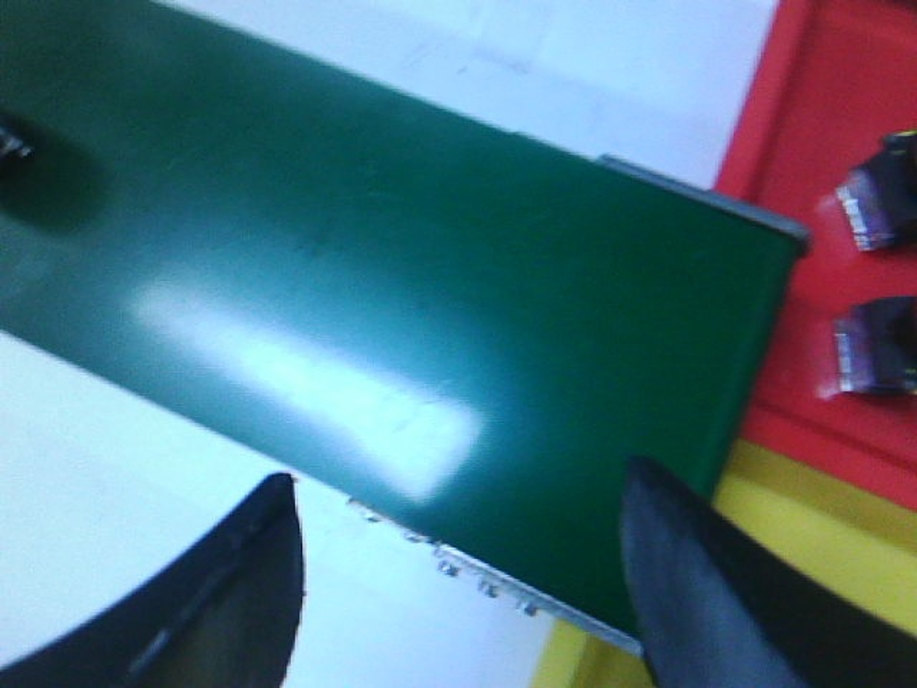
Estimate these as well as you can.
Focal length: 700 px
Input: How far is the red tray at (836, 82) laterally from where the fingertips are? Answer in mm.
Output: right: 177
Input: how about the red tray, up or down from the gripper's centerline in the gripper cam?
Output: up
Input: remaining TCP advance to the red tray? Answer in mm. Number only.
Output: 262
